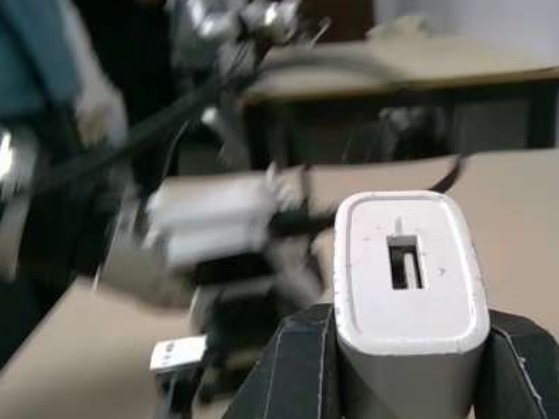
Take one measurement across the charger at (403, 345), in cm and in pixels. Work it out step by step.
Actual span ≈ 2.1 cm
Opposite edges: (341, 348), (483, 342)
Span in pixels = sqrt((483 - 341)^2 + (348 - 342)^2) = 142 px
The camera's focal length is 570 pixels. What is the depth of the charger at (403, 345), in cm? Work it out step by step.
Depth = focal length * actual span / span in pixels = 570 * 2.1 / 142 = 8.4 cm
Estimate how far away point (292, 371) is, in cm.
7.3
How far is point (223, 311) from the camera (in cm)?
24.7
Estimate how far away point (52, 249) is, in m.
0.282
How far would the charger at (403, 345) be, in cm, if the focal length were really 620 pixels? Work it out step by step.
Depth = focal length * actual span / span in pixels = 620 * 2.1 / 142 = 9.2 cm
